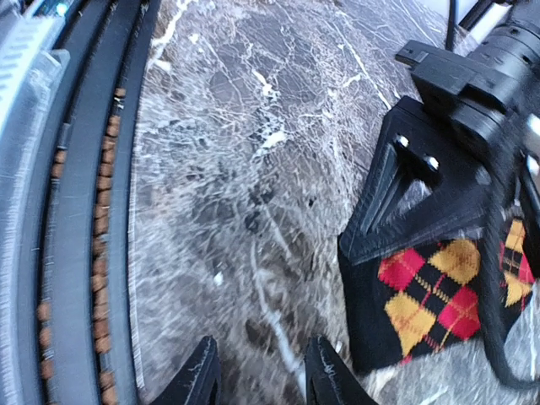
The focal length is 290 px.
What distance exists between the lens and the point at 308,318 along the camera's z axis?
0.444 feet

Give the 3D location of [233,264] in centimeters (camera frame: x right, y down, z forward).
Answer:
(-1.4, 2.9, 13.6)

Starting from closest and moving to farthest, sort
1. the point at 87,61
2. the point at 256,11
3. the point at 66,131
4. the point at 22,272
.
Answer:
the point at 22,272 < the point at 66,131 < the point at 87,61 < the point at 256,11

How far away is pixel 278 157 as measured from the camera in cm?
16.9

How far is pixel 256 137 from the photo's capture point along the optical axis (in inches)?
6.71

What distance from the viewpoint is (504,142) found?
3.08 inches

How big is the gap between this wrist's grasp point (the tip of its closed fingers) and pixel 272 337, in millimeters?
35

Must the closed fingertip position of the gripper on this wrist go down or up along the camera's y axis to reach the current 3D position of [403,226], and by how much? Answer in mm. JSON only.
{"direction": "up", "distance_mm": 41}

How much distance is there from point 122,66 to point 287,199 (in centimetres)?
14.2

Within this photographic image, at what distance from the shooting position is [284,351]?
0.125 meters

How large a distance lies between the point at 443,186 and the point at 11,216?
201 millimetres

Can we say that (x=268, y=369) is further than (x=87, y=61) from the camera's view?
No

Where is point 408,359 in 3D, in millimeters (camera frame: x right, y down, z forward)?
(84, 90, 135)

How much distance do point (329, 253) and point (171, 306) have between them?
3.39 inches

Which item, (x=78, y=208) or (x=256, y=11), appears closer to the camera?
(x=78, y=208)

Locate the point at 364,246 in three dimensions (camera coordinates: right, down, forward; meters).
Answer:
(0.051, 0.022, 0.136)

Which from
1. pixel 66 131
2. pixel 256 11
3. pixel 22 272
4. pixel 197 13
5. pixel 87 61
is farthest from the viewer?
pixel 256 11

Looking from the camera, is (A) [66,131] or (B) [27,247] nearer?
(B) [27,247]

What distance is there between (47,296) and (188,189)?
8.9cm

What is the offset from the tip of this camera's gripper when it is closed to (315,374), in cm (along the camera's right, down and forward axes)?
(1.7, 0.5, -1.0)

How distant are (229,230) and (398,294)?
0.102 meters

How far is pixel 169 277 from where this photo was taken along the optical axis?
125 millimetres

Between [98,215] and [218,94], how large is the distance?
105mm

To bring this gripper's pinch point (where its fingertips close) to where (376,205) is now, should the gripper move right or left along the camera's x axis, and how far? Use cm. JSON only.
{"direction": "right", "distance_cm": 5.8}

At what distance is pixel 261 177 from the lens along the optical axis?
0.160m

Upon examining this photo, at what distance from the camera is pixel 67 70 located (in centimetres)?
15.0

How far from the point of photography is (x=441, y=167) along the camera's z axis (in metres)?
0.106
